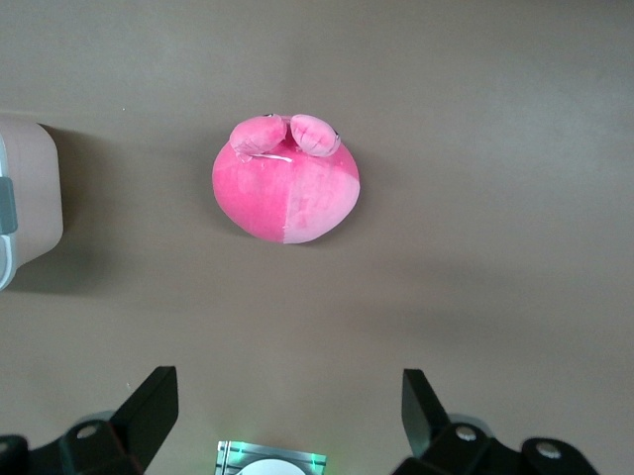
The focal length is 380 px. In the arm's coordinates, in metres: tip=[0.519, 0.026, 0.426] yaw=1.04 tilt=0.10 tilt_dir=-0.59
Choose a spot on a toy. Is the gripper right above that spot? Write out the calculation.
Toy: at (284, 175)
Where the gripper would land: (309, 231)
Offset right in the picture ≈ -0.025 m
Offset up in the picture ≈ 0.072 m
Picture right, in the arm's axes = (cos(yaw), sin(yaw)) = (cos(1.04), sin(1.04)) = (0.506, 0.862)
Picture up, in the arm's axes = (-sin(yaw), cos(yaw)) = (-0.862, 0.506)
Move = offset right · picture right + offset up · picture up = -0.025 · (0.506, 0.862) + 0.072 · (-0.862, 0.506) = (-0.075, 0.015) m
Goal = tip + move = (0.519, 0.026) + (-0.075, 0.015) = (0.444, 0.041) m
Distance to move = √((-0.075)² + 0.015²) = 0.076 m
Lined up (within 0.02 m)? 0.076 ≥ 0.02, so no
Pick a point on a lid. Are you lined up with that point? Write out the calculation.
Lid: at (7, 198)
Where the gripper would land: (309, 231)
Offset right in the picture ≈ -0.341 m
Offset up in the picture ≈ 0.052 m
Picture right, in the arm's axes = (cos(yaw), sin(yaw)) = (cos(1.04), sin(1.04)) = (0.506, 0.862)
Picture up, in the arm's axes = (-sin(yaw), cos(yaw)) = (-0.862, 0.506)
Move = offset right · picture right + offset up · picture up = -0.341 · (0.506, 0.862) + 0.052 · (-0.862, 0.506) = (-0.217, -0.268) m
Goal = tip + move = (0.519, 0.026) + (-0.217, -0.268) = (0.302, -0.242) m
Distance to move = √((-0.217)² + (-0.268)²) = 0.345 m
Lined up (within 0.02 m)? 0.345 ≥ 0.02, so no
